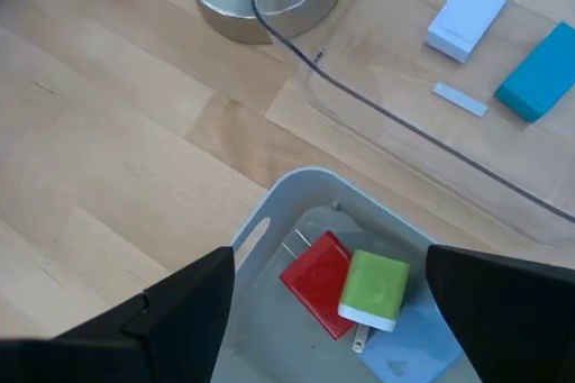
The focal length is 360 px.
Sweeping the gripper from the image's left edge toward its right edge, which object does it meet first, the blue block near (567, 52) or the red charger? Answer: the red charger
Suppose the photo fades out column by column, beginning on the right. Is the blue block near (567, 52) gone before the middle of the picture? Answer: yes
